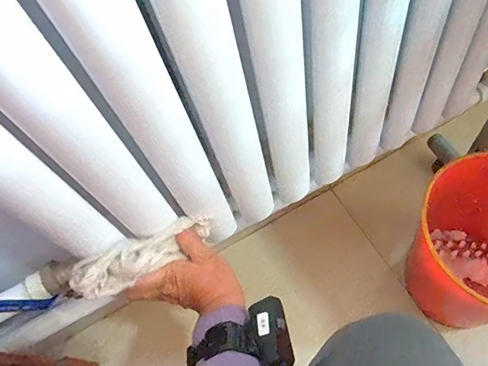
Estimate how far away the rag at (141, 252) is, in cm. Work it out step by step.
Opposite edges: (70, 290), (214, 223)
Physical span ≈ 17.7 cm
Apparent span = √((214 − 70)² + (290 − 223)²) = 159 px
Focal length ≈ 400 px
Distance from the camera = focal length × physical span ÷ apparent span = 400 × 17.7 ÷ 159 = 44.5 cm
